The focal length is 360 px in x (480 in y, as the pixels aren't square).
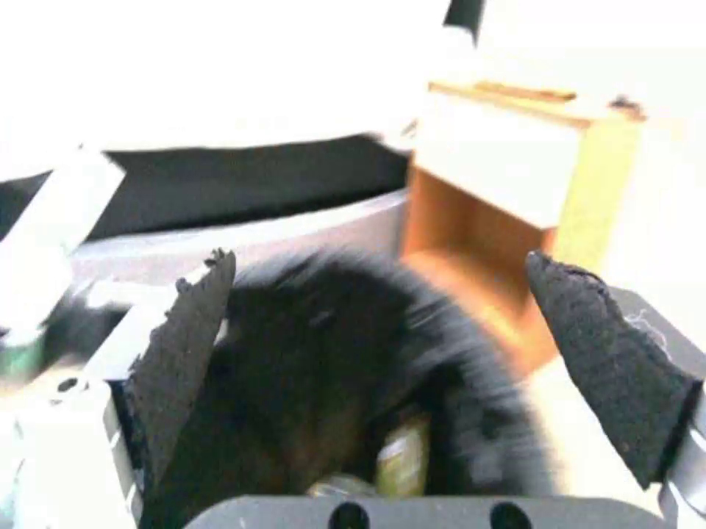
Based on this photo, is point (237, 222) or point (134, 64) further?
point (237, 222)

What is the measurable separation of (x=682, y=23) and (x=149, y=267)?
1143mm

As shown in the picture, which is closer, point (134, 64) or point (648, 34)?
point (134, 64)

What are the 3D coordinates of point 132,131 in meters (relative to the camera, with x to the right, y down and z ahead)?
(-0.375, -0.170, 0.602)

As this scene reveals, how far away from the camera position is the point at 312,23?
697mm

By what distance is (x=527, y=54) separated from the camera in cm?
99.1

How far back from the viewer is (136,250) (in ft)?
2.261

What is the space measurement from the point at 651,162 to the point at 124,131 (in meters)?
1.074

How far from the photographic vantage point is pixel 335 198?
3.078ft

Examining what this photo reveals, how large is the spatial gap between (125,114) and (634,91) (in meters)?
1.047

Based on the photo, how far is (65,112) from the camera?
1.751 ft

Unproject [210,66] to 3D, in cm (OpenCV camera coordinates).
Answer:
(-25.7, -26.8, 63.9)

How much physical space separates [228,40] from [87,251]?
0.390 metres

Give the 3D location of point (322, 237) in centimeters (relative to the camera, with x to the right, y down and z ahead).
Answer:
(-7.8, -5.2, 89.6)

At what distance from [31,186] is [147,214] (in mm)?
171

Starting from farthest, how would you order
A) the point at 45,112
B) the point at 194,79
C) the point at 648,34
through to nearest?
the point at 648,34
the point at 194,79
the point at 45,112

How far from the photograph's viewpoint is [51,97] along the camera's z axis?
0.515 m

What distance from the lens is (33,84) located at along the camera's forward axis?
0.498 m

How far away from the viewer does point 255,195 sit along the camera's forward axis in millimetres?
803

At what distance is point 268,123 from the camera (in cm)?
74.4

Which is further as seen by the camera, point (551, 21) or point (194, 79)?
point (551, 21)

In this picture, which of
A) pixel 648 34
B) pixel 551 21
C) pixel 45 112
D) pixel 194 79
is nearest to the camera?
pixel 45 112

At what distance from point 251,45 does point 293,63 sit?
8.7 centimetres
